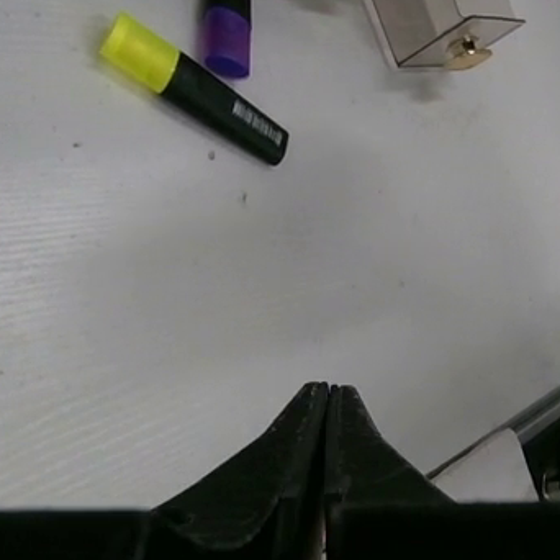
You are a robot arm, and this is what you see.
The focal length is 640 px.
Input: Moving left or right — which one takes the gripper toward the gold knob at <467, 54>?
A) right
B) left
Output: A) right
Input: Should the robot shift its gripper right or left to make more space between the gripper and the yellow-capped black highlighter at <133, 48>?
A) right
B) left
Output: A) right
Input: For the gold knob at <467, 54> to reach the yellow-capped black highlighter at <133, 48>, which depth direction relative to the camera is needed: farther or closer?
A) closer
B) farther
Output: A) closer
